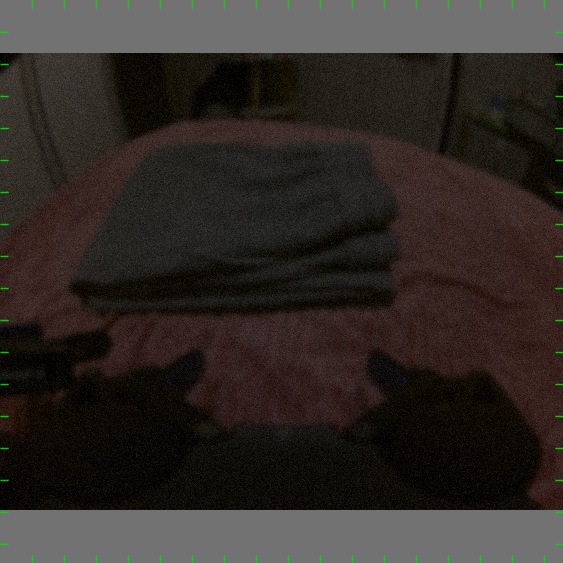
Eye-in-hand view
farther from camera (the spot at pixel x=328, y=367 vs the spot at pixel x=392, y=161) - the spot at pixel x=392, y=161
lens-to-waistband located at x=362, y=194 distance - 7.6 inches
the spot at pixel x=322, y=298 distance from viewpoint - 8.2 inches
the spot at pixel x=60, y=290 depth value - 9.5 inches
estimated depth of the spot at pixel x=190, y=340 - 7.9 inches
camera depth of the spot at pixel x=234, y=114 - 61.2 inches
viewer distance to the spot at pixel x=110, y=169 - 18.6 inches
